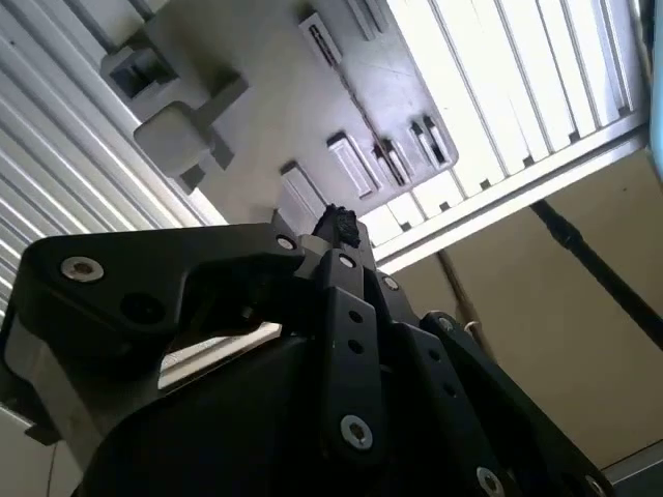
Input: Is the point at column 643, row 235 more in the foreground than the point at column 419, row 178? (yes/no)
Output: no
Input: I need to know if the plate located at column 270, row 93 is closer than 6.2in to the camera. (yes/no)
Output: no
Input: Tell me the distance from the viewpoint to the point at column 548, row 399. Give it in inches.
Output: It's roughly 65.7in from the lens.
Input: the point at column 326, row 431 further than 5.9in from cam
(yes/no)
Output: no
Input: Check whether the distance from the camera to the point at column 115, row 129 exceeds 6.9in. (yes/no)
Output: yes
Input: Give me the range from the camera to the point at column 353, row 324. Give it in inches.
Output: I'd estimate 3.4in.
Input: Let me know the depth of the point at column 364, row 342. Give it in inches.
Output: It's 3.3in away.
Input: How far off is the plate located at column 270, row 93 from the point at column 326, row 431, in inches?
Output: Around 11.8in, point to point.
